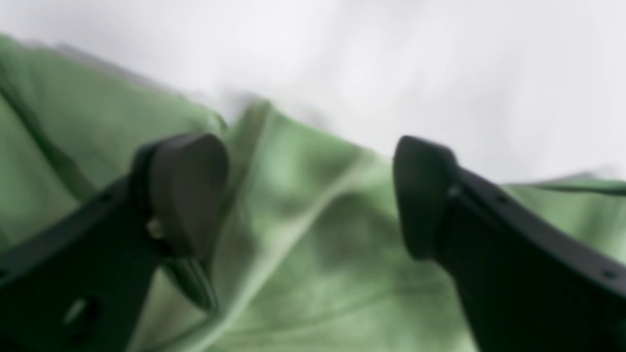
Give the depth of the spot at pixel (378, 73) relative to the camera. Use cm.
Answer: Looks like 15.0 cm.
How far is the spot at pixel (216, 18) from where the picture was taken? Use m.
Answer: That's 0.147 m.
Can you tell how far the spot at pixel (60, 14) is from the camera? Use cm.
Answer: Somewhere near 14.2 cm.
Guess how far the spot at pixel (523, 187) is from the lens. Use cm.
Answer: It's 15.6 cm away.
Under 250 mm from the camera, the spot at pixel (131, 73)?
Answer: Yes
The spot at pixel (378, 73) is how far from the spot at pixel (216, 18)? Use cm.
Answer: 8.7 cm
